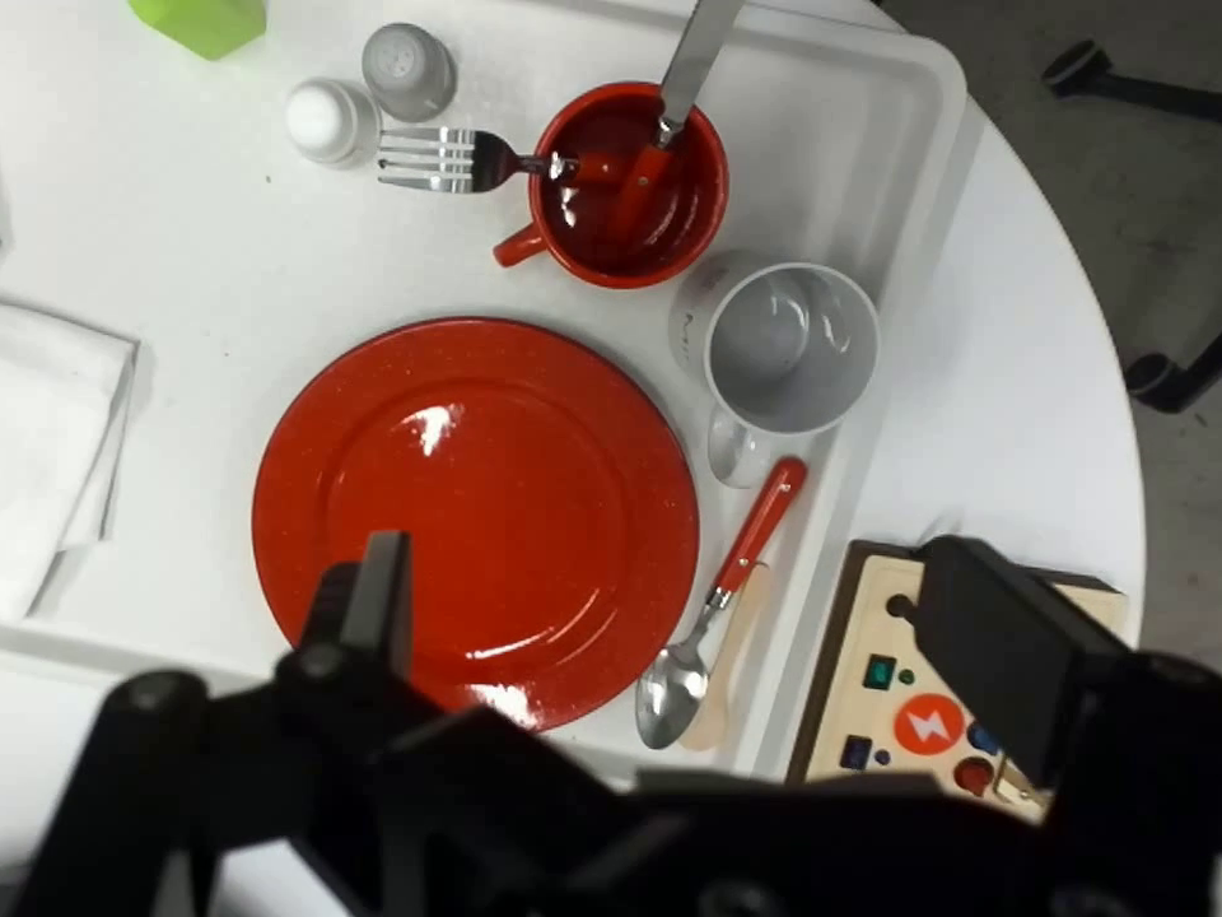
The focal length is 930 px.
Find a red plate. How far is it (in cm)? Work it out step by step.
Position in the image: (470, 437)
Endpoints: (278, 427), (684, 597)
Span in the image = sqrt((684 - 278)**2 + (597 - 427)**2) = 440 px
Actual span ~ 25.2 cm
Distance from the camera = focal length * actual span / span in the image = 930 * 25.2 / 440 = 53.3 cm
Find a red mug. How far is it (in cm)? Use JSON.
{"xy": [601, 129], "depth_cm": 44.0}
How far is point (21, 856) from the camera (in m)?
0.646
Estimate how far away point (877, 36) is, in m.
0.461
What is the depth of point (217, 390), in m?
0.539
